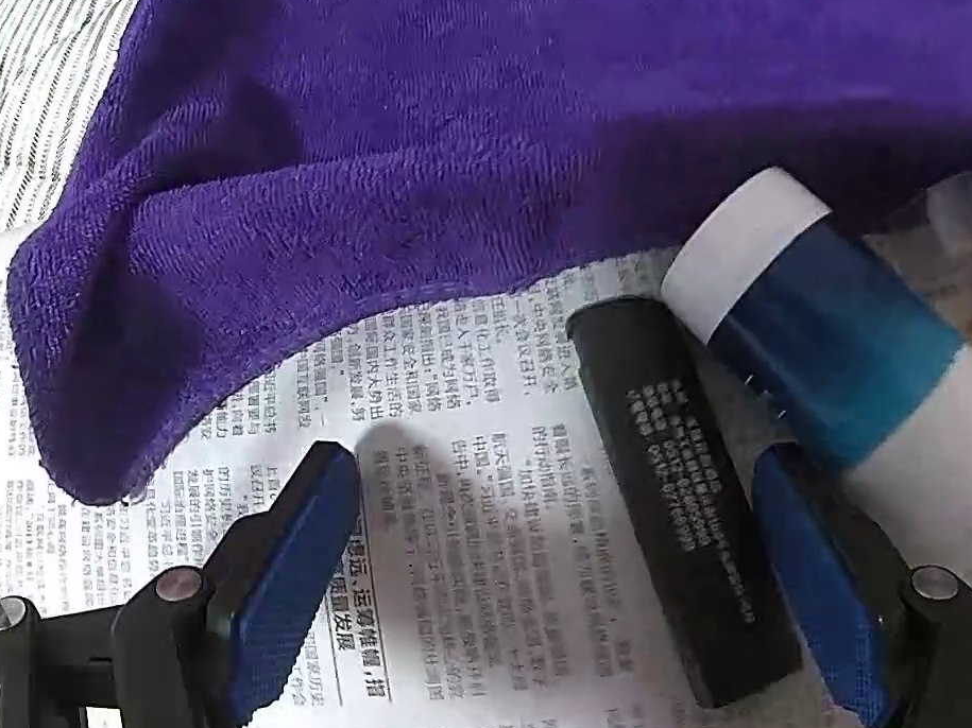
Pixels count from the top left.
**Question:** Is the black bar's pixel column index in the image higher than the blue-and-white tube's?
**Answer:** no

**Question:** Told to pick the object farther left in the photo, which should the robot choose: the black bar or the blue-and-white tube?
**Answer:** the black bar

**Question:** Sweeping a ruler's edge bottom-to-top across the picture, which object does it meet first, the blue-and-white tube or the black bar?
**Answer:** the black bar

